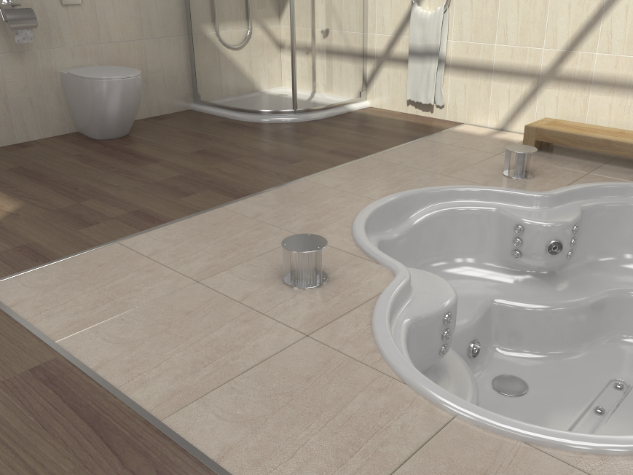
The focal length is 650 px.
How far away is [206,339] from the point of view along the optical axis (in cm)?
181

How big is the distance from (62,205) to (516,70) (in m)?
2.61

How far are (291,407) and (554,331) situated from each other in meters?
1.67

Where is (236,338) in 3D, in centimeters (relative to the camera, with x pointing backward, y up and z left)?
(-181, -28, 22)

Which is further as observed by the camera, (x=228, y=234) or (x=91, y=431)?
(x=228, y=234)

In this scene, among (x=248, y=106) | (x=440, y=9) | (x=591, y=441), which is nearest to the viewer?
(x=591, y=441)

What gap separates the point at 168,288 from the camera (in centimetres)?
210

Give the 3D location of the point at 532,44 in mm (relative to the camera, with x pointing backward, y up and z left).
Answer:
(-3672, 1108, -1240)

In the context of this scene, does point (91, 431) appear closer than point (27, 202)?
Yes

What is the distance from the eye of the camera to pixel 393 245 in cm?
280

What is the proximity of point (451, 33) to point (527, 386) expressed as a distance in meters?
2.33

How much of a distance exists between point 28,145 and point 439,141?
2.37 meters

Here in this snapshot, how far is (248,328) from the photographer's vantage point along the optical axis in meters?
1.86

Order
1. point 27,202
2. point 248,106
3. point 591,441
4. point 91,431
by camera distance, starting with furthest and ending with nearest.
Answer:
point 248,106 → point 27,202 → point 91,431 → point 591,441

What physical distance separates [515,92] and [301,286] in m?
2.37

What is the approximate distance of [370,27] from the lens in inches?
174

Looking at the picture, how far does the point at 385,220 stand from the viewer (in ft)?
9.17

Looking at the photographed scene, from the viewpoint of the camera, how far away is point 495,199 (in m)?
2.90

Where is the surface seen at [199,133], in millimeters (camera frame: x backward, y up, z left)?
(-3957, 632, 713)

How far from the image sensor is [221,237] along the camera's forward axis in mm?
2478

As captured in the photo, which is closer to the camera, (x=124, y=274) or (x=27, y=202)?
(x=124, y=274)

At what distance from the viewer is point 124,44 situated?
4.11 m

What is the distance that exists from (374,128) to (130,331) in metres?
2.54
